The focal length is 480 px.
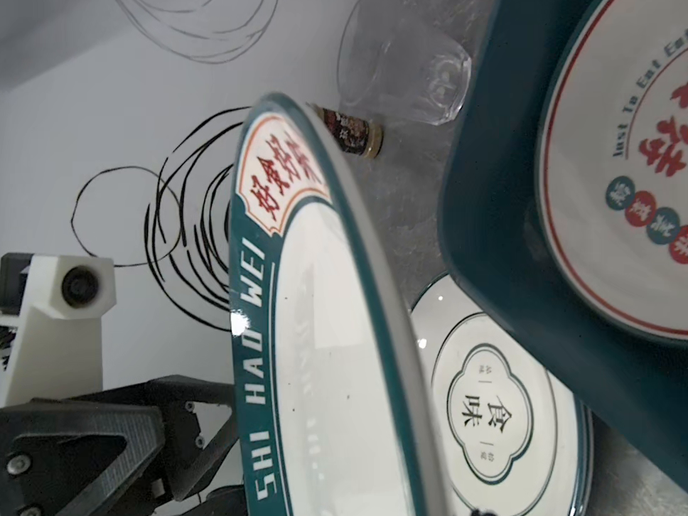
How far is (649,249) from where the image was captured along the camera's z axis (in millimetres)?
214

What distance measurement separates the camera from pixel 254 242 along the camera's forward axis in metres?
0.206

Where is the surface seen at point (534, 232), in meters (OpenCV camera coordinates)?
(0.123, -0.016, 0.290)

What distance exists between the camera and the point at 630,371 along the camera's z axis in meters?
0.198

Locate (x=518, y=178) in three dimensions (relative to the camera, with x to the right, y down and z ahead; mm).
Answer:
(113, -48, 292)

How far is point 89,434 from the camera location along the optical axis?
0.231 metres

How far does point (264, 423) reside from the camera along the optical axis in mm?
231

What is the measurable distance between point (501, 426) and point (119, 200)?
54.3cm

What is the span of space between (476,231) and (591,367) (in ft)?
0.368

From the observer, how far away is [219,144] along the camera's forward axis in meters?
0.681

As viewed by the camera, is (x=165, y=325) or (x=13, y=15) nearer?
(x=13, y=15)

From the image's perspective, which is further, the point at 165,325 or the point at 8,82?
the point at 165,325

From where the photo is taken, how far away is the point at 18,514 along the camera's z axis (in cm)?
22.7

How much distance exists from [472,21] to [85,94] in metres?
0.448

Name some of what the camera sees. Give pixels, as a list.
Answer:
- clear cup (403, 64)

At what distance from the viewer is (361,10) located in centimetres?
60.9

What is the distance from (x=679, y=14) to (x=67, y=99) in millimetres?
616

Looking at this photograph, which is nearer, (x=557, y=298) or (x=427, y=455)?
(x=427, y=455)
